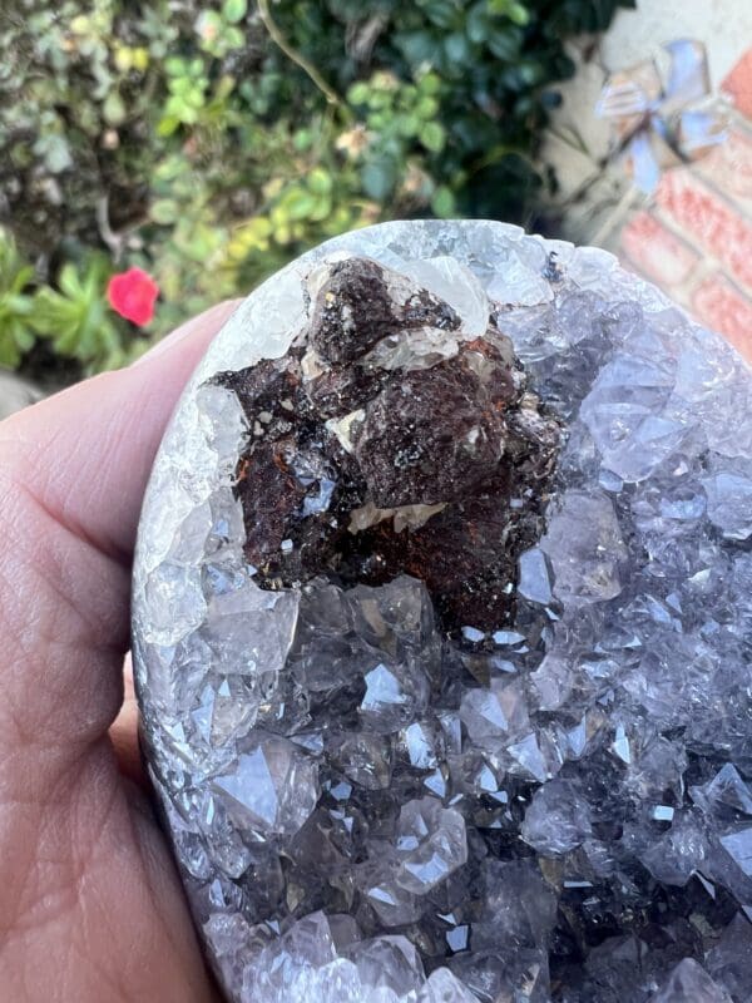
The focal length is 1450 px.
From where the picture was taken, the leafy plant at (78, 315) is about 2.14 m away.
